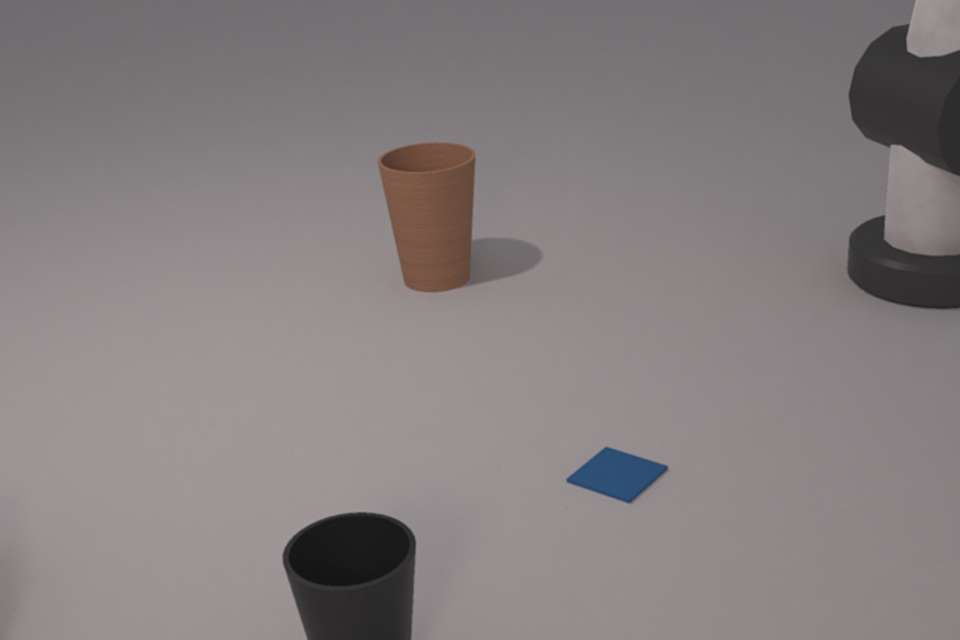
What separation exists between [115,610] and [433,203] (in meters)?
0.448

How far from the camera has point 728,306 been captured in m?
1.037

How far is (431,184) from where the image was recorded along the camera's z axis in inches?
41.26

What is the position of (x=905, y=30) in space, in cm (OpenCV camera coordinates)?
(32.8, -22.3, 100.7)

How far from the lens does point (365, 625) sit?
0.618 metres

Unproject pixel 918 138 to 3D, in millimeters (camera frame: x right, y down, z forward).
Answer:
(324, -134, 966)

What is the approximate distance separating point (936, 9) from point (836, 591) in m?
0.472

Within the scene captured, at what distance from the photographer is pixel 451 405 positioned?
918 mm

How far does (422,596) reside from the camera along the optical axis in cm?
72.2

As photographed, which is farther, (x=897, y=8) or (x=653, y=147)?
(x=897, y=8)

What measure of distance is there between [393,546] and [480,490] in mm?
164

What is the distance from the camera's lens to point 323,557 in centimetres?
66.2

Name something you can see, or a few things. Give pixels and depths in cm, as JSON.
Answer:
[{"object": "cup", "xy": [431, 212], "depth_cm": 106.1}]

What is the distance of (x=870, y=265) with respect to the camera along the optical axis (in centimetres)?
102.5

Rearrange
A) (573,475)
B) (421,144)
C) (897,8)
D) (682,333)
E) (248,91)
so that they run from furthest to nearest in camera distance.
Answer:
1. (897,8)
2. (248,91)
3. (421,144)
4. (682,333)
5. (573,475)

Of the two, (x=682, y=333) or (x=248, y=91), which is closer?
(x=682, y=333)

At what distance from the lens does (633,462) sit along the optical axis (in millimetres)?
829

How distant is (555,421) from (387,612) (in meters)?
0.292
